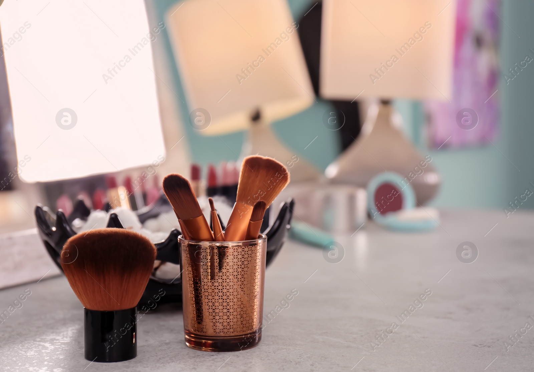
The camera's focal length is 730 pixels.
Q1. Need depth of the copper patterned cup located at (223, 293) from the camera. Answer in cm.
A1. Around 51.9 cm.

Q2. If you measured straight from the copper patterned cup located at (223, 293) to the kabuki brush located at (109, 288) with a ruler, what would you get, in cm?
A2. Around 8.0 cm, point to point.

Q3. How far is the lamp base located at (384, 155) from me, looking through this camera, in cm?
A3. Somewhere near 118.2 cm.

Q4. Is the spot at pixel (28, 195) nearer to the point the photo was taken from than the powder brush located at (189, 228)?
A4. No

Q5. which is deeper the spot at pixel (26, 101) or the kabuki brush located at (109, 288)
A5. The spot at pixel (26, 101), it's more distant.

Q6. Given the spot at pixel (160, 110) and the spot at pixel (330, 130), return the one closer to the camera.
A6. The spot at pixel (160, 110), I think.

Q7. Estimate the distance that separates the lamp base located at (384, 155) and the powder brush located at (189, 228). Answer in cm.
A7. I get 70.8 cm.

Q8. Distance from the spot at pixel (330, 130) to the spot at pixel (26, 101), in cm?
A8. I get 88.3 cm.

